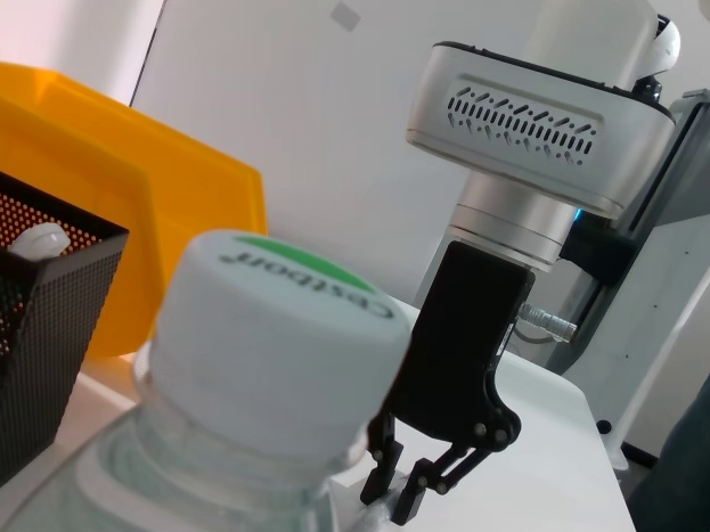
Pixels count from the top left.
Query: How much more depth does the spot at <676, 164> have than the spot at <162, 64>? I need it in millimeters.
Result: 1064
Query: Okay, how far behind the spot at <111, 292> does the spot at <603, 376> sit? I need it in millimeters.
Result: 1585
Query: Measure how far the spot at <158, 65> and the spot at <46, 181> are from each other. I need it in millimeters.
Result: 469
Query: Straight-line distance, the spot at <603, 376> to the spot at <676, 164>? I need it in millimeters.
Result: 605
